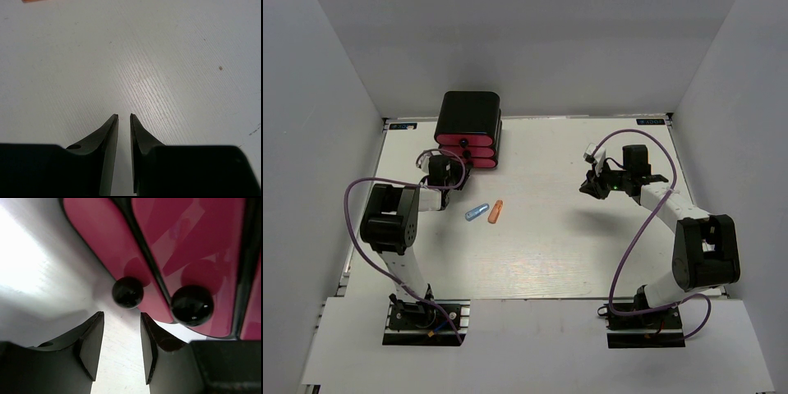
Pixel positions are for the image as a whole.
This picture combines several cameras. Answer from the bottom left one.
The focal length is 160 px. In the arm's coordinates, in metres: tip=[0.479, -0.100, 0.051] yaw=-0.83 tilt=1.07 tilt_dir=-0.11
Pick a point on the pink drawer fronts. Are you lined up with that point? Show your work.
Pink drawer fronts: pixel (102, 243)
Going straight down, the gripper lands at: (94, 307)
Gap right in the image ≈ -0.016 m, ignoring height (the point only appears right of the landing spot because of the viewpoint)
Gap up in the image ≈ 0.064 m
Image right, in the arm's axes = (cos(yaw), sin(yaw)) = (cos(-0.83), sin(-0.83)) = (0.675, -0.738)
Image up, in the arm's axes = (-sin(yaw), cos(yaw)) = (0.738, 0.675)
Move = gap right · image right + gap up · image up = -0.016 · (0.675, -0.738) + 0.064 · (0.738, 0.675) = (0.036, 0.055) m
New position = tip + move = (0.479, -0.100) + (0.036, 0.055) = (0.515, -0.045) m
Distance to move = √(0.036² + 0.055²) = 0.066 m
Lined up (within 0.02 m)? 0.066 ≥ 0.02, so no
